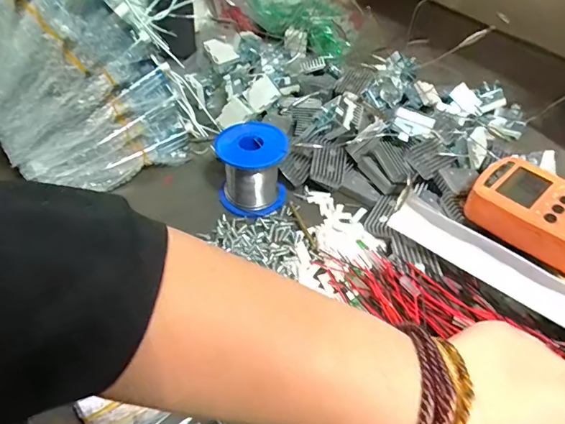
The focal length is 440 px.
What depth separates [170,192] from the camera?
45.4 centimetres

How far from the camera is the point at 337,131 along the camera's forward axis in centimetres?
45.4

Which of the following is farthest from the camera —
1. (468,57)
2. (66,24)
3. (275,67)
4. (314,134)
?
(468,57)

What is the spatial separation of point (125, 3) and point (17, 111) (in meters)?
0.129

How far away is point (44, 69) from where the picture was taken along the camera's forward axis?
0.358 meters

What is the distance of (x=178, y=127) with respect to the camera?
451 mm

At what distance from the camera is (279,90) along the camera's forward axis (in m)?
0.519

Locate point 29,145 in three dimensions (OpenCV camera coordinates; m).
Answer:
(-0.221, -0.058, 0.385)

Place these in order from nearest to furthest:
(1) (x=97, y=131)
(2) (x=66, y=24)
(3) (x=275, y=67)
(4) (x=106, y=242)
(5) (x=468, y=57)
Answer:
1. (4) (x=106, y=242)
2. (2) (x=66, y=24)
3. (1) (x=97, y=131)
4. (3) (x=275, y=67)
5. (5) (x=468, y=57)

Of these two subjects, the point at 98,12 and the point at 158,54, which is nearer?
the point at 98,12

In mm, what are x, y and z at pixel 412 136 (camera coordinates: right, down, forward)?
(124, -72, 421)

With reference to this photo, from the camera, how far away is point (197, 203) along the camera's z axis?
17.97 inches

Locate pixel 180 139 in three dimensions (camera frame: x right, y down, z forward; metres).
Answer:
(-0.105, -0.075, 0.452)

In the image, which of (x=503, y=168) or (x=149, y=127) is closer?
(x=503, y=168)

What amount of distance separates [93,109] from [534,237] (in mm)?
377

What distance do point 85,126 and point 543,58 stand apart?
26.48 inches

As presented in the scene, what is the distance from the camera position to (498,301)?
0.358 meters

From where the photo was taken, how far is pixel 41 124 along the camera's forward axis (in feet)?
1.224

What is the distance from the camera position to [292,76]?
0.538 metres

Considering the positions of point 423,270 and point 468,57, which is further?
point 468,57

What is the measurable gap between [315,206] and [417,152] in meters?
0.108

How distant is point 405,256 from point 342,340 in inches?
7.42

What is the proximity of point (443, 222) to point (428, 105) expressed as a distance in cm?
21.7
